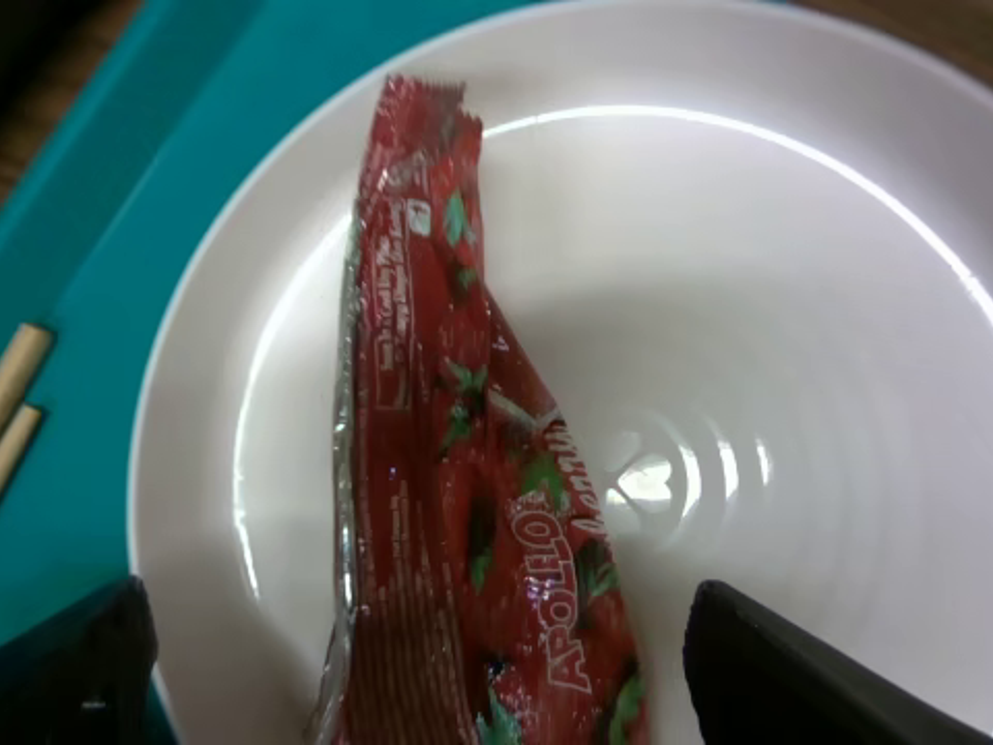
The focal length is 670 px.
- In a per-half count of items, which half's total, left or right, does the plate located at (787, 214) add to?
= right
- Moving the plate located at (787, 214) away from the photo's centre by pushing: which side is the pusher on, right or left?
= left
